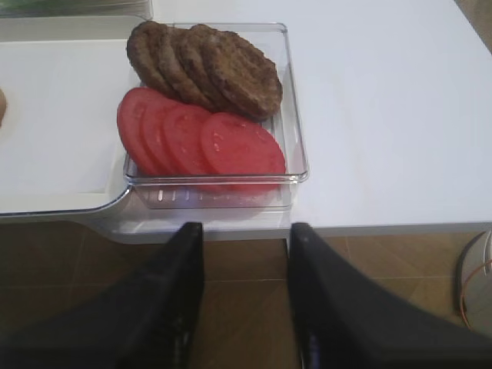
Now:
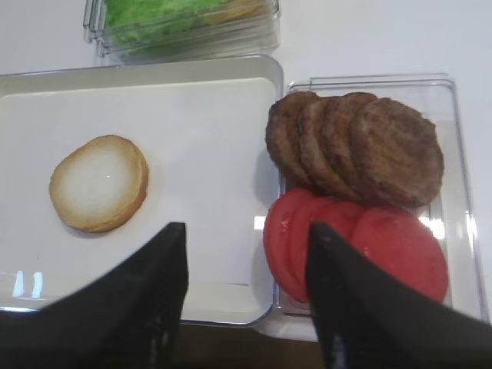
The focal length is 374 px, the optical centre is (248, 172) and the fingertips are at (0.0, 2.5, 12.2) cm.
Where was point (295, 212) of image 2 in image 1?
[149, 103]
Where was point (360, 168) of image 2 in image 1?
[209, 70]
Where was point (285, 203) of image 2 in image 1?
[139, 95]
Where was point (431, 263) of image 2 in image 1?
[272, 158]
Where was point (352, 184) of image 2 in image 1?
[204, 90]
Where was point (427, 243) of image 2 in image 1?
[269, 144]
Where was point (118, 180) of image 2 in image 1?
out of view
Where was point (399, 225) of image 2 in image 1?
[245, 128]
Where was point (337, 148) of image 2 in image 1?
[190, 54]
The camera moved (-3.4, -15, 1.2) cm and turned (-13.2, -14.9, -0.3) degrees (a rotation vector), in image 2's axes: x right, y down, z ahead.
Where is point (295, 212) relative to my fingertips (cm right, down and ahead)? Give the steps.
In image 1: (149, 103)
Lens distortion: small
With the camera's turn undone = (149, 103) rotated by (13.2, 14.9, 0.3) degrees = (246, 12)
Disparity in y = 12 - 212 = -200 px
Pixels from centre = 12 - 172 = -160 px
Depth = (focal length × move down - pixels from centre × move ahead) / disparity = (374 × (-15) - (-160) × 1.2) / (-200) = (-5610 - (-192)) / (-200) = -5418 / (-200) = 27.1 cm
Right of the camera = (x - centre x) × depth / focal length = (295 - 248) × 27.1 / 374 = 3.4 cm
Down from the camera = (y - centre y) × depth / focal length = (212 - 172) × 27.1 / 374 = 2.9 cm
Offset = (right, down, depth) - fingertips = (3.4, 2.9, 27.1) - (0.0, 2.5, 12.2) = (3.4, 0.4, 14.9) cm
Would closing now pinch that exact spot? no
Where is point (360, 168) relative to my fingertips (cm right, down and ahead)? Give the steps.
In image 1: (209, 70)
Lens distortion: small
With the camera's turn undone = (209, 70) rotated by (13.2, 14.9, 0.3) degrees = (309, -32)
Disparity in y = -32 - 168 = -200 px
Pixels from centre = -32 - 172 = -204 px
Depth = (focal length × move down - pixels from centre × move ahead) / disparity = (374 × (-15) - (-204) × 1.2) / (-200) = (-5610 - (-244.8)) / (-200) = -5365.2 / (-200) = 26.8 cm
Right of the camera = (x - centre x) × depth / focal length = (360 - 248) × 26.8 / 374 = 8.0 cm
Down from the camera = (y - centre y) × depth / focal length = (168 - 172) × 26.8 / 374 = -0.3 cm
Offset = (right, down, depth) - fingertips = (8.0, -0.3, 26.8) - (0.0, 2.5, 12.2) = (8.0, -2.8, 14.6) cm
Would closing now pinch that exact spot? no
